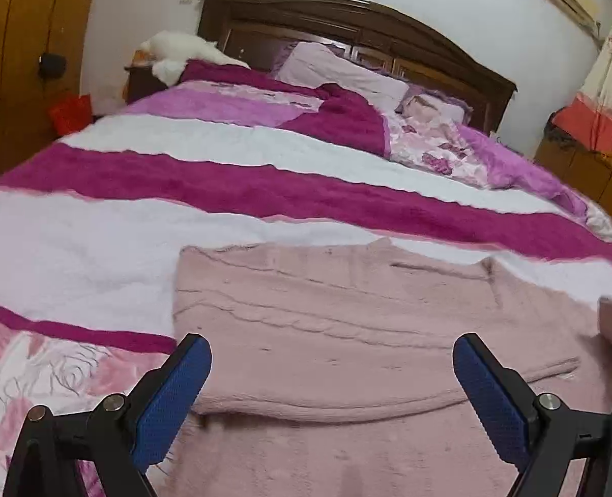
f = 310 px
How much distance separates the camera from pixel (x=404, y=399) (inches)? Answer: 7.6 in
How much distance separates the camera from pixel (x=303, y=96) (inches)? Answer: 50.7 in
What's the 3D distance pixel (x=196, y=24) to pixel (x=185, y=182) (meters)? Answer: 1.773 m
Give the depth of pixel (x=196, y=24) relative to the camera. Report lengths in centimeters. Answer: 148.9 cm
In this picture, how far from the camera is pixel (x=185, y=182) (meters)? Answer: 0.399 m
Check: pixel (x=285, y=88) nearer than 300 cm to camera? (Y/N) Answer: Y
